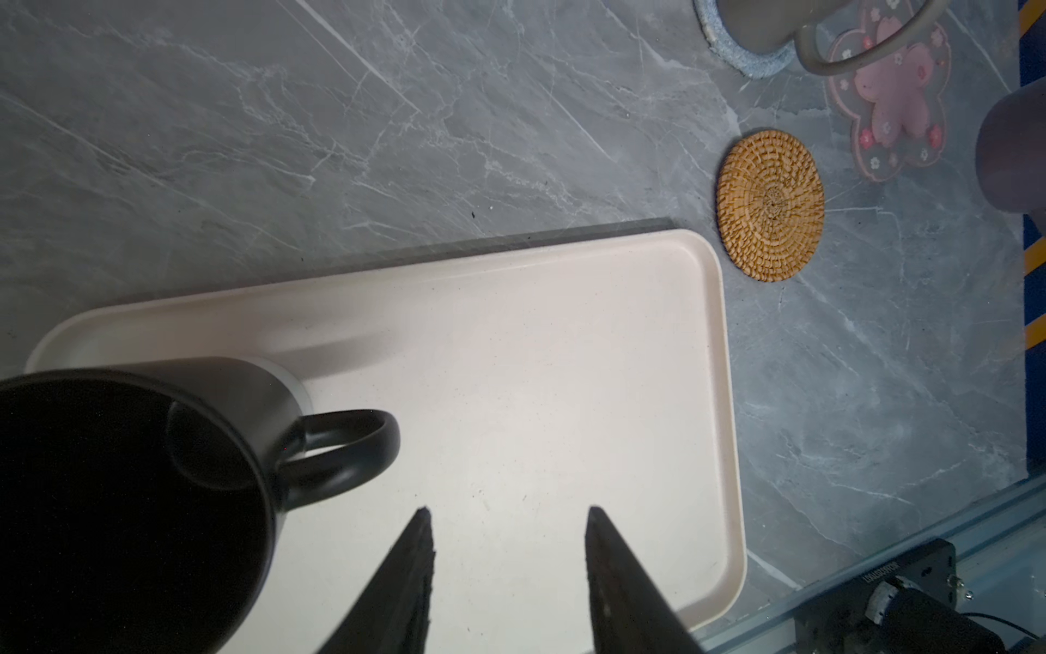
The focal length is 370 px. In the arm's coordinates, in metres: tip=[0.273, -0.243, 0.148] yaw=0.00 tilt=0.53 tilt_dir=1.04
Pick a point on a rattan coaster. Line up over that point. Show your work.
Rattan coaster: at (771, 192)
Going straight down, the gripper lands at: (443, 407)
Gap right in the image ≈ 0.249 m
Gap up in the image ≈ 0.140 m
Image right, in the arm's axes = (cos(yaw), sin(yaw)) = (cos(0.00), sin(0.00)) = (1.000, 0.000)
Image up, in the arm's axes = (-sin(yaw), cos(yaw)) = (0.000, 1.000)
Move = gap right * image right + gap up * image up = 0.249 * (1.000, 0.000) + 0.140 * (0.000, 1.000) = (0.249, 0.140) m
Goal = tip + move = (0.273, -0.243) + (0.249, 0.140) = (0.522, -0.103) m
Length of the move = sqrt(0.249^2 + 0.140^2) = 0.286 m
Lined up before the move (within 0.02 m)? 0.286 >= 0.02, so no
